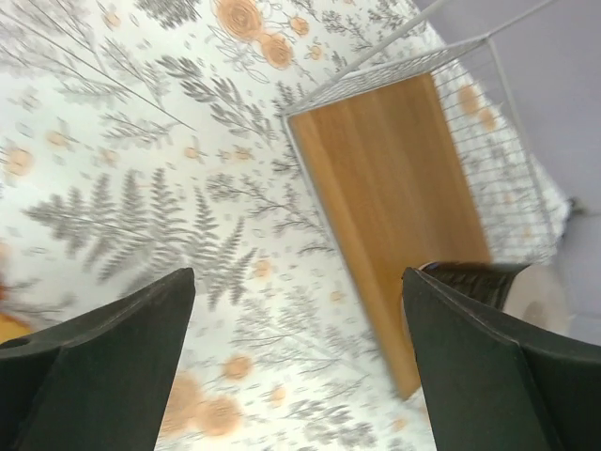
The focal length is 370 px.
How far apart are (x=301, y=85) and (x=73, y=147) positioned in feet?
0.631

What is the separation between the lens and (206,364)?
28.1cm

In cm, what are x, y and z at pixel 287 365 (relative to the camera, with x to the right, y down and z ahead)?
(-1.1, 11.5, 31.4)

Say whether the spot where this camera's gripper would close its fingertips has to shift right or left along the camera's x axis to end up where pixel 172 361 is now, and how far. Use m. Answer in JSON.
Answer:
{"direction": "left", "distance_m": 0.042}

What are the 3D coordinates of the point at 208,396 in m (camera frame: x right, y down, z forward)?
(-0.070, 0.128, 0.281)

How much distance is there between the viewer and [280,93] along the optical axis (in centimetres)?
32.4

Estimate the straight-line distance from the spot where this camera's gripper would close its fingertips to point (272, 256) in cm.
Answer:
16.5

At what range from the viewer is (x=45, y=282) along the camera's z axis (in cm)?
23.5

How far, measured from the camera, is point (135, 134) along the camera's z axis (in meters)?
0.265

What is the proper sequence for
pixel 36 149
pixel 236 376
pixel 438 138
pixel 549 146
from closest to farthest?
pixel 36 149
pixel 236 376
pixel 438 138
pixel 549 146

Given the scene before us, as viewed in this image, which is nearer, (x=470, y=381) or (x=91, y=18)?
(x=470, y=381)

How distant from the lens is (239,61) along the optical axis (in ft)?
1.006

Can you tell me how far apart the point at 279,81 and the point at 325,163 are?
0.083 metres

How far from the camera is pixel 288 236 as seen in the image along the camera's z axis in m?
0.320

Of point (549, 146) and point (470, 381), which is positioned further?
point (549, 146)

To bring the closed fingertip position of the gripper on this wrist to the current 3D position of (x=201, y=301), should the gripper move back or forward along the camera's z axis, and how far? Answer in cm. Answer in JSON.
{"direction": "forward", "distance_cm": 13.3}

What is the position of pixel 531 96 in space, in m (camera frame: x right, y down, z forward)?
(0.291, -0.168, 0.461)

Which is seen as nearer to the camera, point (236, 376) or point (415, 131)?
point (236, 376)

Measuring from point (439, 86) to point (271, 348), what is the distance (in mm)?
339

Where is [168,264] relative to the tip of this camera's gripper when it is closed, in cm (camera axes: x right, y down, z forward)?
(-9.6, 0.7, 12.3)

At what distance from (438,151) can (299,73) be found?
0.173m

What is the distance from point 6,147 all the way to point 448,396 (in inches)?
10.92

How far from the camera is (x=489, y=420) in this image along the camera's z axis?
8.0 centimetres

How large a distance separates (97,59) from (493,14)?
39.9cm

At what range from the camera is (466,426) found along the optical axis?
0.092 meters

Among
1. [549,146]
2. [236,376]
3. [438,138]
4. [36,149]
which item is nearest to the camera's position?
[36,149]

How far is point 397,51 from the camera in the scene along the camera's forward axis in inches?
15.51
